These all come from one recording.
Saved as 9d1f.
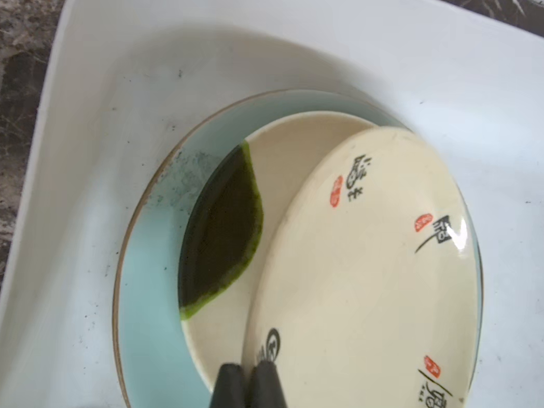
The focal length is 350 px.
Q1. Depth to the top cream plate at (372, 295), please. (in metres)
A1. 0.162 m

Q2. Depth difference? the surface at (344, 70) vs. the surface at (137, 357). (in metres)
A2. 0.051 m

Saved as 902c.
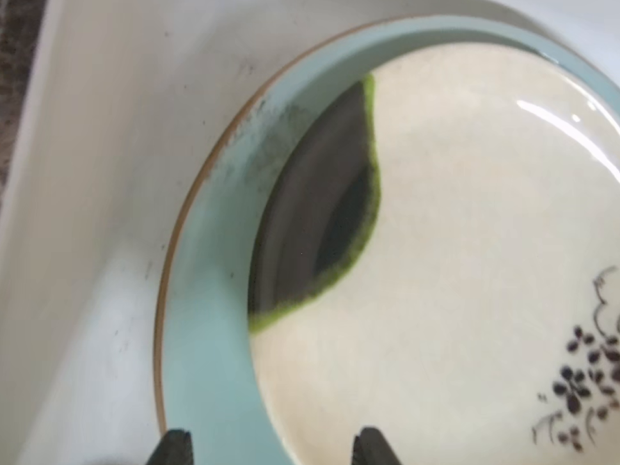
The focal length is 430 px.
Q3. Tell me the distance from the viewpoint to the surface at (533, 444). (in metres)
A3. 0.163 m

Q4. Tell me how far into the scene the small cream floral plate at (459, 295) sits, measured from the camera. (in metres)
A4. 0.158 m

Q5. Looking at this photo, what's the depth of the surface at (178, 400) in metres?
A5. 0.126 m

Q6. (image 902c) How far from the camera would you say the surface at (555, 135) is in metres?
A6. 0.157 m

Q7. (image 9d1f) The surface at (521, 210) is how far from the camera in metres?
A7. 0.258 m

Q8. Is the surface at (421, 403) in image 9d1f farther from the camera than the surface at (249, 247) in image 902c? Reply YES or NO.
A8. YES

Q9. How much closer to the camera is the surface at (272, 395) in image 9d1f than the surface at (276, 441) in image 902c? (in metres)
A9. 0.063 m

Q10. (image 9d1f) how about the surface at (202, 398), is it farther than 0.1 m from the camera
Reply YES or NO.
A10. YES

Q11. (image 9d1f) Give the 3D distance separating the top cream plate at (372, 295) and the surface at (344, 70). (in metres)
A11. 0.119 m

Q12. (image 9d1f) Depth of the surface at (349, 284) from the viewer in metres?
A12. 0.153 m

